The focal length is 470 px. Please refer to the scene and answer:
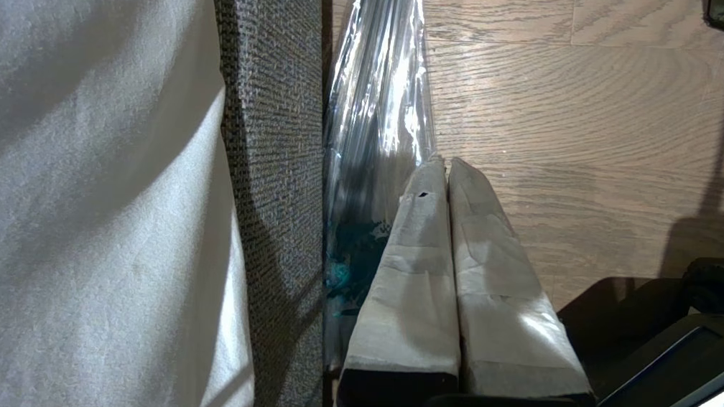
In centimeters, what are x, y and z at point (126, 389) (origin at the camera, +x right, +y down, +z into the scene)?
(-6.5, 5.2, 13.6)

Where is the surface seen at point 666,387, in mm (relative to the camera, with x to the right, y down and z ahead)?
(218, 132, 315)

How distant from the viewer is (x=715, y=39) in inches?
18.52

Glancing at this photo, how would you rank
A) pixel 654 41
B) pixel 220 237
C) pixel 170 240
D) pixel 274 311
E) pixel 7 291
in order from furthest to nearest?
pixel 654 41, pixel 274 311, pixel 220 237, pixel 170 240, pixel 7 291

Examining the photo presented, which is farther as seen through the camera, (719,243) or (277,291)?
(719,243)

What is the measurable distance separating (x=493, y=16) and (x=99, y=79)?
18.04 inches

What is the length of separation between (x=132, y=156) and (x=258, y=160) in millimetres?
106

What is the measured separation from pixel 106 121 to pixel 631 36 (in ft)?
1.732

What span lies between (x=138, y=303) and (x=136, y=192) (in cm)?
3.3

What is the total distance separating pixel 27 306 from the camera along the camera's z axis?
0.108 m

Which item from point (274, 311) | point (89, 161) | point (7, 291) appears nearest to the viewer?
point (7, 291)

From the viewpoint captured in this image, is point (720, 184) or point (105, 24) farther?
point (720, 184)

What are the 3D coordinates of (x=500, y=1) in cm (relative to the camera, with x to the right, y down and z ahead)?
(15.0, -21.9, 49.1)

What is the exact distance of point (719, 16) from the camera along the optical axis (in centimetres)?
45.0

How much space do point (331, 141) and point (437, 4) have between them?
0.192 meters

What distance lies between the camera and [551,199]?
52.0 cm

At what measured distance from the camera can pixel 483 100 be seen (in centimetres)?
51.1

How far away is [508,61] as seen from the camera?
50.0 centimetres

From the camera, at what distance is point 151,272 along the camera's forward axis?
15.0 centimetres

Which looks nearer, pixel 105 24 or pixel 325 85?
pixel 105 24

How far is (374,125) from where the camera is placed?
1.581 ft

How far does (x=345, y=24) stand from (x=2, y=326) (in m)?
0.456

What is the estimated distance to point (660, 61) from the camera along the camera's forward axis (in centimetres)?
48.1
